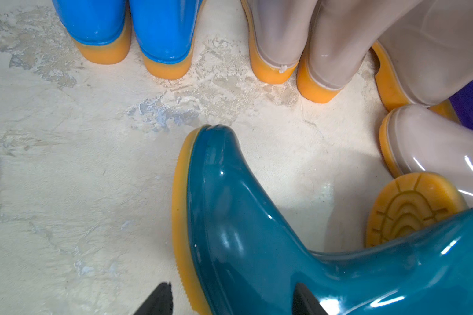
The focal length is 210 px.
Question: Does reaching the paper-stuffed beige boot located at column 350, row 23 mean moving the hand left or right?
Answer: It's right for the paper-stuffed beige boot located at column 350, row 23.

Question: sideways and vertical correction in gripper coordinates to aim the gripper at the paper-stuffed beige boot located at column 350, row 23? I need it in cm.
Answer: The sideways and vertical offset from the gripper's axis to the paper-stuffed beige boot located at column 350, row 23 is 11.3cm to the right and 12.3cm up.

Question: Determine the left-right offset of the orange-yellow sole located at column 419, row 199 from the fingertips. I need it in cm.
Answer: 16.8cm to the right, roughly.

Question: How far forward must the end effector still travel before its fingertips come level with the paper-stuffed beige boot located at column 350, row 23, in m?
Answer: Still 0.176m.

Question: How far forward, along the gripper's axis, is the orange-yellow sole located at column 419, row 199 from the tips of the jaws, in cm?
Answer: It's 9.4cm.

